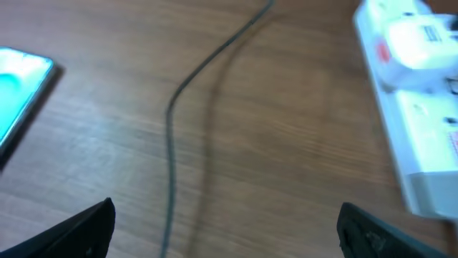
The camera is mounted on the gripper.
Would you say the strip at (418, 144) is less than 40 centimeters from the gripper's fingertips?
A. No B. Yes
B. Yes
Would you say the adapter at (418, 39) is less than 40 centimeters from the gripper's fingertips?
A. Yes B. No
A. Yes
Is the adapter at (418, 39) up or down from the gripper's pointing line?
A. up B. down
A. up
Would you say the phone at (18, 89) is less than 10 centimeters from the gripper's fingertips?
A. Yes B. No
B. No
